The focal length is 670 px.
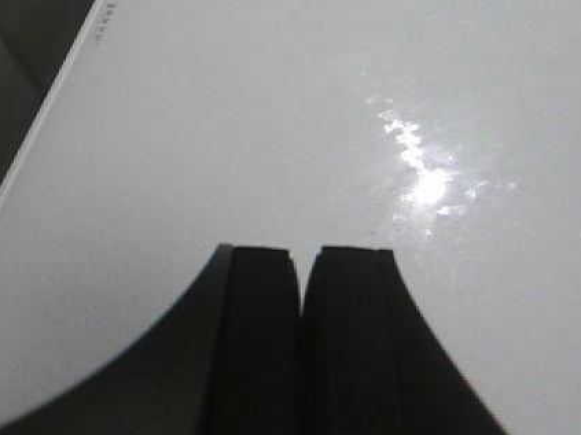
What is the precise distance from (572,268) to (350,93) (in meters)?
0.184

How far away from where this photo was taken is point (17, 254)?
45.3cm

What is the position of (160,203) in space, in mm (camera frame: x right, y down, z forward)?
(-87, -9, 452)

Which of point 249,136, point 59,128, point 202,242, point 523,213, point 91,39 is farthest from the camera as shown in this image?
point 91,39

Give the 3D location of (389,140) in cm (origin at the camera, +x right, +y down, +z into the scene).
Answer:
(6.6, -5.1, 44.3)

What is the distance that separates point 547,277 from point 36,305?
0.305m

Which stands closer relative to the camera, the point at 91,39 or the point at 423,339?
the point at 423,339

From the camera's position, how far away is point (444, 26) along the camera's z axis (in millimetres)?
482

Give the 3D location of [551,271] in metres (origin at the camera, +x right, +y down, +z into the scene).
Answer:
(0.146, 0.030, 0.381)

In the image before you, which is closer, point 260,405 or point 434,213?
point 260,405

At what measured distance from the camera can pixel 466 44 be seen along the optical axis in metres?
0.470

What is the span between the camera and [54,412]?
0.073m

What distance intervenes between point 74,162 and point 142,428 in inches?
17.21

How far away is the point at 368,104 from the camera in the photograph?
0.460 metres

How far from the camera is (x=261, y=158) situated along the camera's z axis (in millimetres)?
455

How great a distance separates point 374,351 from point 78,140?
442mm

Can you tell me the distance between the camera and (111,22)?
0.550 m

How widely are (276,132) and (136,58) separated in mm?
143

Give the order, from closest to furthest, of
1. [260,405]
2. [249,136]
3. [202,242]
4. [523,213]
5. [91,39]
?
[260,405] → [523,213] → [202,242] → [249,136] → [91,39]

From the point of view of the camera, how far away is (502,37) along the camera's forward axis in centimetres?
46.7

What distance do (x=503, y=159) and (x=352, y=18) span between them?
0.167 metres

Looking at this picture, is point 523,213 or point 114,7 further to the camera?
point 114,7

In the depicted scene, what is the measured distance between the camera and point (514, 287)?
15.00 inches
